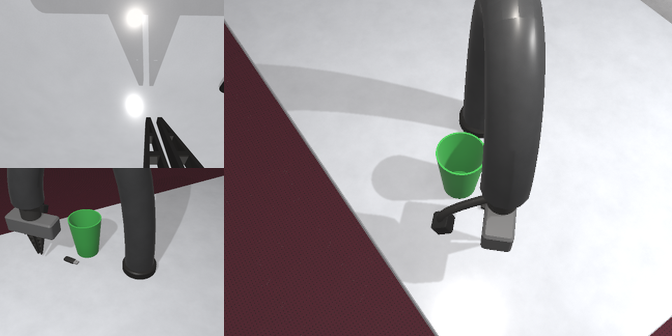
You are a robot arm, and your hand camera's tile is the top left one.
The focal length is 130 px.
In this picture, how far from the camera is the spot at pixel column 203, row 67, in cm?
10.4cm.
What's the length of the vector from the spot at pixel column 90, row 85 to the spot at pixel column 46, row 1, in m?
0.070m.
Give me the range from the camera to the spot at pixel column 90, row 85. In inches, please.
4.7in.
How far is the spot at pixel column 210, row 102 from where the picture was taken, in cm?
12.2cm.
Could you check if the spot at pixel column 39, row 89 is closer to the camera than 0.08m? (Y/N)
N.
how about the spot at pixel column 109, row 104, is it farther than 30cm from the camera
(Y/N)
N.
